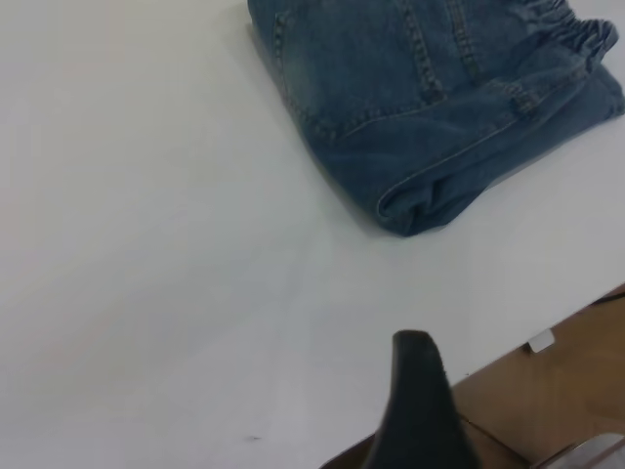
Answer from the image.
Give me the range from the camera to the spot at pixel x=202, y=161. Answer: About 19.4 inches.
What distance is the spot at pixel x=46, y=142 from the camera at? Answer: Maybe 19.1 inches.
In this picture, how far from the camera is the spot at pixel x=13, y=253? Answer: I'd say 17.4 inches.
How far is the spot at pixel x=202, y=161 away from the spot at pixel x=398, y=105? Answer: The distance is about 6.6 inches.
